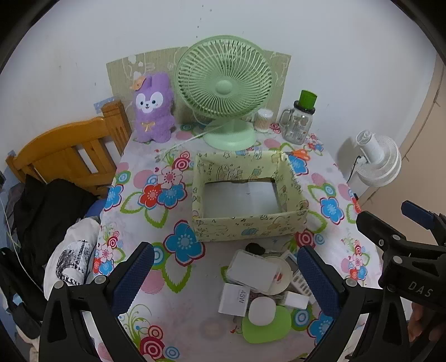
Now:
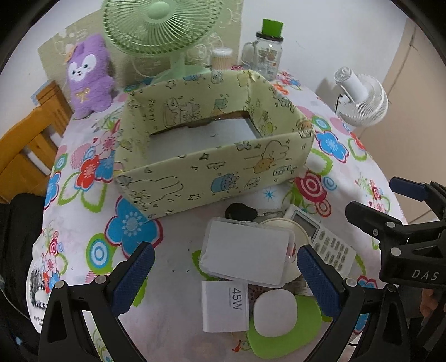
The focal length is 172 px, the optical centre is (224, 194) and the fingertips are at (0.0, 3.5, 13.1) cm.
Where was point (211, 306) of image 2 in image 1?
[226, 297]
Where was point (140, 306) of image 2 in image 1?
[179, 293]
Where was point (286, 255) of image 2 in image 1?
[274, 279]
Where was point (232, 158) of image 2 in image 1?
[256, 222]
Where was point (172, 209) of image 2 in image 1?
[215, 239]
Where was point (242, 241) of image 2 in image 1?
[253, 265]
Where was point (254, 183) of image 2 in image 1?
[267, 233]
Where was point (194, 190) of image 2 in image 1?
[232, 232]
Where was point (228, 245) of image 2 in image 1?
[245, 266]
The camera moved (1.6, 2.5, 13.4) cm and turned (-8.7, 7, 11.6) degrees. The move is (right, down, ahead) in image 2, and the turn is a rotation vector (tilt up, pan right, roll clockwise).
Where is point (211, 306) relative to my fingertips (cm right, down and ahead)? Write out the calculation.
In image 1: (226, 297)
Lens distortion: too large to triangulate
Depth ≈ 13.8 cm
Right of the camera ≈ -1.3 cm
Down from the camera ≈ 10.7 cm
Offset = (right, down, depth) − fingertips = (-1.3, 10.7, 13.8) − (0.0, 3.5, 13.1) = (-1.3, 7.2, 0.7) cm
If I closed now, would that point be between the fingertips? no
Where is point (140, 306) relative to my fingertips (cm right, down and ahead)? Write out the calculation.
In image 1: (179, 293)
Lens distortion: too large to triangulate
Depth ≈ 15.0 cm
Right of the camera ≈ -9.7 cm
Down from the camera ≈ 13.1 cm
Offset = (right, down, depth) − fingertips = (-9.7, 13.1, 15.0) − (0.0, 3.5, 13.1) = (-9.7, 9.6, 1.9) cm
If I closed now, would that point be between the fingertips? no
